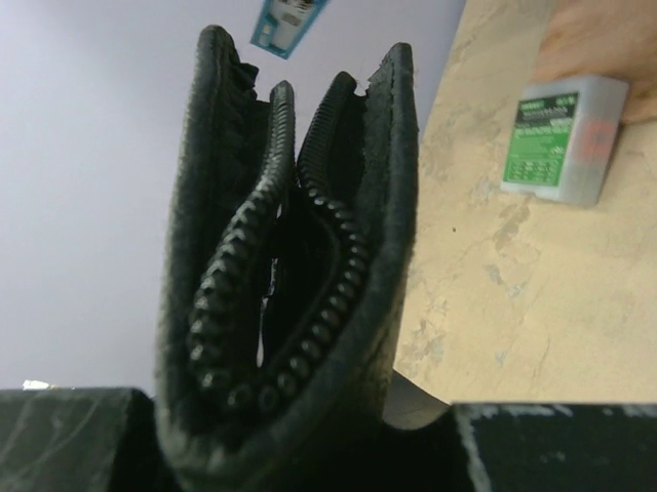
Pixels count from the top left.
> Range to the spot at (494, 148)? Give it in cm.
Around 57.1 cm.
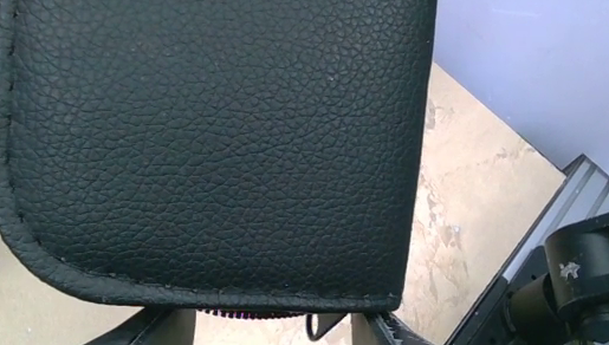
> Range to the spot at (454, 67)? Give it in cm.
Around 73.7 cm.
